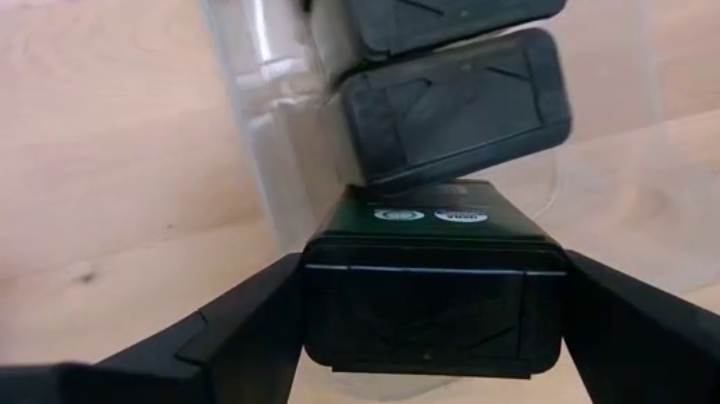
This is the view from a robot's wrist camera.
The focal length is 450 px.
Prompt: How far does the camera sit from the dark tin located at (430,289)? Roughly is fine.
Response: 0.09m

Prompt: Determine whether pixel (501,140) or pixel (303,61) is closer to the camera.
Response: pixel (501,140)

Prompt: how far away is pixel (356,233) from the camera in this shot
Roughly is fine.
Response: 0.09m

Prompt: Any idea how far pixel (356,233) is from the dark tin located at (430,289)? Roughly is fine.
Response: 0.02m

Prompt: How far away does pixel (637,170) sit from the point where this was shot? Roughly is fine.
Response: 0.22m

